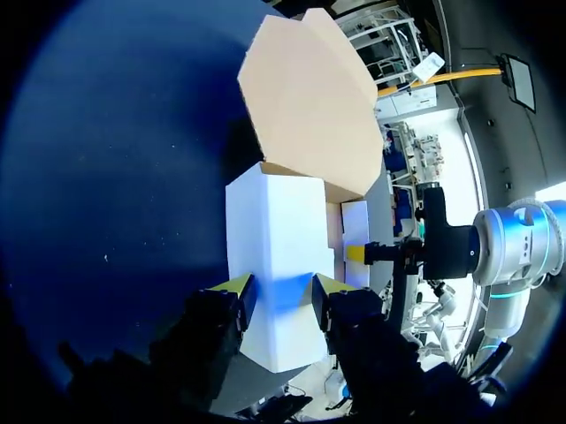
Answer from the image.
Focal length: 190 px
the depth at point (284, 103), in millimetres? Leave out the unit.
113

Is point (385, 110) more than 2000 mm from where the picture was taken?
Yes

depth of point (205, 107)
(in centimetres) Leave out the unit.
12.7

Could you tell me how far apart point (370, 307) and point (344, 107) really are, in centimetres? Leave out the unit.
18.2

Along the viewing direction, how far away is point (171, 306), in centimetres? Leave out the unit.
9.1

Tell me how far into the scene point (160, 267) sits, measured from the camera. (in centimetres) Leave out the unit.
9.2

